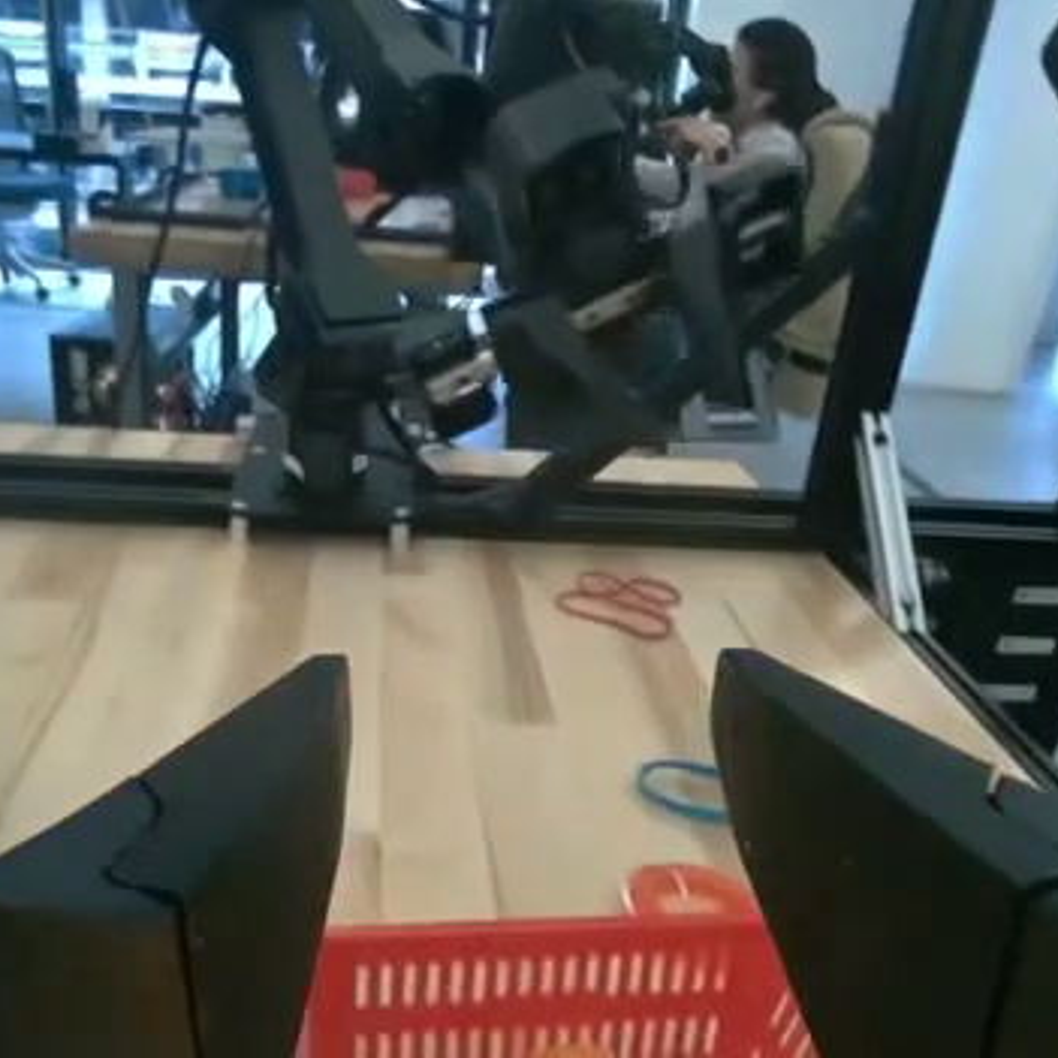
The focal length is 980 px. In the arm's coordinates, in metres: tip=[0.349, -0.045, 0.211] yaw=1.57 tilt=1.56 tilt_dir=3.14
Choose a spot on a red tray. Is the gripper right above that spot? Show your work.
Red tray: pixel (661, 987)
Going straight down, the gripper lands: below the image
Gap right in the image: about 0.067 m
Gap up in the image: about 0.137 m
Image right, in the arm's axes = (cos(yaw), sin(yaw)) = (cos(1.57), sin(1.57)) = (0.001, 1.000)
Image up, in the arm's axes = (-sin(yaw), cos(yaw)) = (-1.000, 0.001)
Move = gap right * image right + gap up * image up = 0.067 * (0.001, 1.000) + 0.137 * (-1.000, 0.001) = (-0.137, 0.067) m
Target = tip + move = (0.349, -0.045) + (-0.137, 0.067) = (0.212, 0.022) m
Distance to move = sqrt((-0.137)^2 + 0.067^2) = 0.153 m
Lined up (within 0.02 m)? 0.153 >= 0.02, so no
